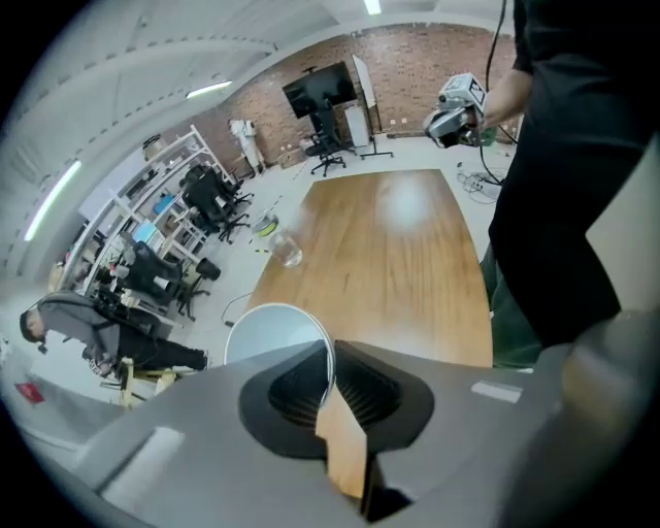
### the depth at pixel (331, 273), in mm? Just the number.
376

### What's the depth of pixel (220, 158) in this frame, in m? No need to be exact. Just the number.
3.82

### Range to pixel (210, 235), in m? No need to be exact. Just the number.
2.61

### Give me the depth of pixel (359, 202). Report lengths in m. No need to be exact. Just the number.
0.51

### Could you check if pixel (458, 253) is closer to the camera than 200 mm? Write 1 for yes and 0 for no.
0

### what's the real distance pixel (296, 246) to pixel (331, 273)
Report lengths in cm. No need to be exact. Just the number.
12

